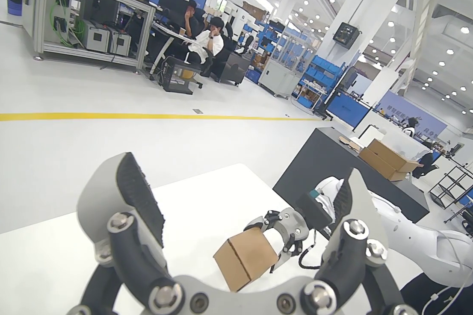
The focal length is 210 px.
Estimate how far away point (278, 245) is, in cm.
65.8
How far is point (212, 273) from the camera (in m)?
0.501
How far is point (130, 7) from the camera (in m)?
2.874
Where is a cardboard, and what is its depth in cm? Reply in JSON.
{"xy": [246, 255], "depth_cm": 36.4}
